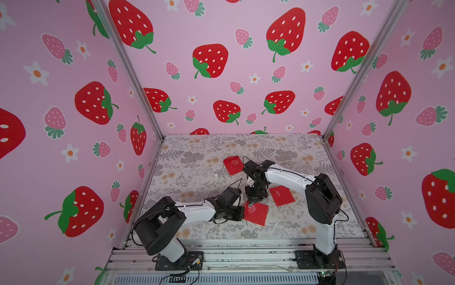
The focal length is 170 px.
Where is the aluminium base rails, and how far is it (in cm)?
(269, 260), 77.0 cm
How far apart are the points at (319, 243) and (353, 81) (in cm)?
85.8
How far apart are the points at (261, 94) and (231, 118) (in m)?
0.255
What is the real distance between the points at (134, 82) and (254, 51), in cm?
64.9
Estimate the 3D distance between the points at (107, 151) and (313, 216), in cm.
85.1
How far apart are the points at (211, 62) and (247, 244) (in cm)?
92.0
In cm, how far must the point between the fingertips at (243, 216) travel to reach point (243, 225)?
4.3
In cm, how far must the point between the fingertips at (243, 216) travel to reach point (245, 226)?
4.6
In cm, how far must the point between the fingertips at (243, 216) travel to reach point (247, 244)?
12.3
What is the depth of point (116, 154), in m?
0.764
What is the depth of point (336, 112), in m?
1.113
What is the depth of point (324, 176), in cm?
53.8
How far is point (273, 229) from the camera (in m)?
0.840
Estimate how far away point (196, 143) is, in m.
1.200
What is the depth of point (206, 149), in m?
1.167
